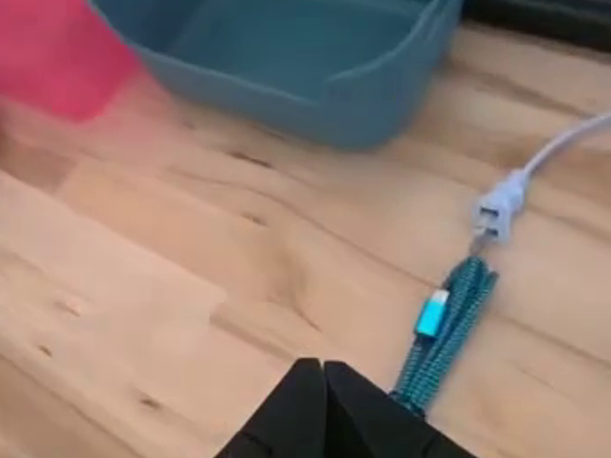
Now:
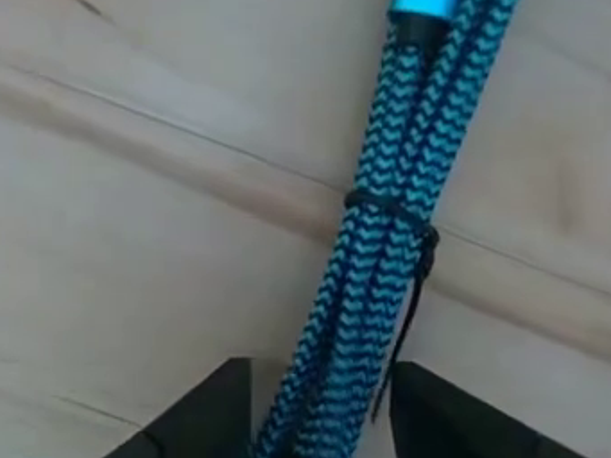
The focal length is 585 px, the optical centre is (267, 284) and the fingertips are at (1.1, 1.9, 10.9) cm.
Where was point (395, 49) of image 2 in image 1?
[414, 344]
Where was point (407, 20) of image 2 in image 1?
[420, 335]
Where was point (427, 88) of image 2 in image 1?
[424, 358]
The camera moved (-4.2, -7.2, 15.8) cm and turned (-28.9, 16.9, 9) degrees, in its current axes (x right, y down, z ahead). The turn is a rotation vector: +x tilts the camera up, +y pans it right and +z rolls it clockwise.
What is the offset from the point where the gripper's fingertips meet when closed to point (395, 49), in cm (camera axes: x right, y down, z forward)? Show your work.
Match in image 1: (414, 344)
Lens distortion: small
With the camera's turn undone = (414, 344) rotated by (28.9, -16.9, -9) degrees = (224, 25)
Parallax in x = 224 − 395 = -171 px
Pixels from centre = 224 − 267 = -43 px
Depth = (focal length × move right − pixels from centre × move ahead) / parallax = (585 × (-4.2) − (-43) × 15.8) / (-171) = (-2457 − (-679.4)) / (-171) = -1777.6 / (-171) = 10.4 cm
Right of the camera = (x − centre x) × depth / focal length = (395 − 267) × 10.4 / 585 = 2.3 cm
Down from the camera = (y − centre y) × depth / focal length = (49 − 284) × 10.4 / 585 = -4.2 cm
From the fingertips = (right, down, depth) − fingertips = (2.3, -4.2, 10.4) − (1.1, 1.9, 10.9) = (1.2, -6.1, -0.5) cm
If I closed now, would that point be between the fingertips? no
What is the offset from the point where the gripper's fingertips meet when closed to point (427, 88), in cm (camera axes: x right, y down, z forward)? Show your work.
Match in image 1: (424, 358)
Lens distortion: small
With the camera's turn undone = (424, 358) rotated by (28.9, -16.9, -9) degrees = (235, 40)
Parallax in x = 235 − 427 = -192 px
Pixels from centre = 235 − 267 = -32 px
Depth = (focal length × move right − pixels from centre × move ahead) / parallax = (585 × (-4.2) − (-32) × 15.8) / (-192) = (-2457 − (-505.6)) / (-192) = -1951.4 / (-192) = 10.2 cm
Right of the camera = (x − centre x) × depth / focal length = (427 − 267) × 10.2 / 585 = 2.8 cm
Down from the camera = (y − centre y) × depth / focal length = (88 − 284) × 10.2 / 585 = -3.4 cm
From the fingertips = (right, down, depth) − fingertips = (2.8, -3.4, 10.2) − (1.1, 1.9, 10.9) = (1.7, -5.3, -0.7) cm
If I closed now, would that point be between the fingertips? no
